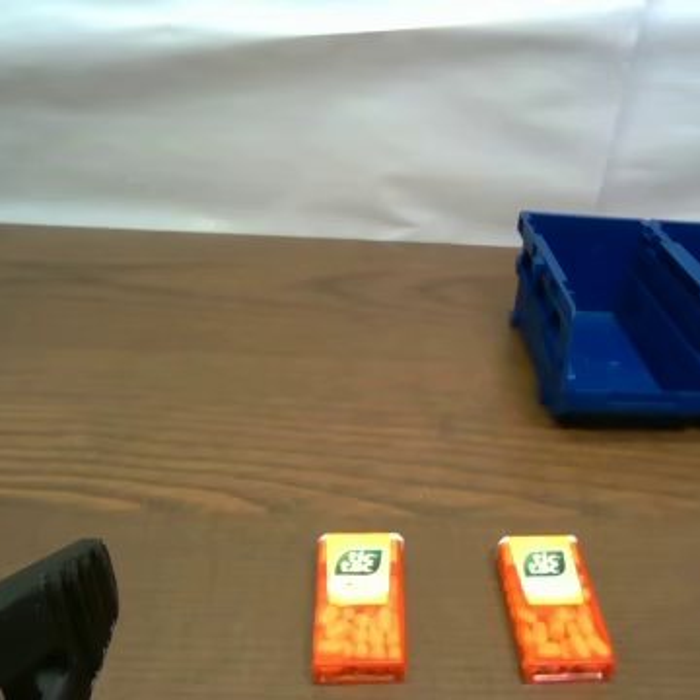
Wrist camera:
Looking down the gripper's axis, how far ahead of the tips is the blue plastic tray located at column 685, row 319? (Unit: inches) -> 11.9 inches
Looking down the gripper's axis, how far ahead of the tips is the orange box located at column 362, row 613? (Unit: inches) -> 4.3 inches
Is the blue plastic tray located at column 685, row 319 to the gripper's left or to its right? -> right
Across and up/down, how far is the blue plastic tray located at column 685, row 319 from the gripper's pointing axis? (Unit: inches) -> 6.1 inches to the right and 3.3 inches down
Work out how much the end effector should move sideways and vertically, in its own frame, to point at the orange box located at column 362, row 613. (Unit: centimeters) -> 2.5 centimeters to the left and 13.6 centimeters down
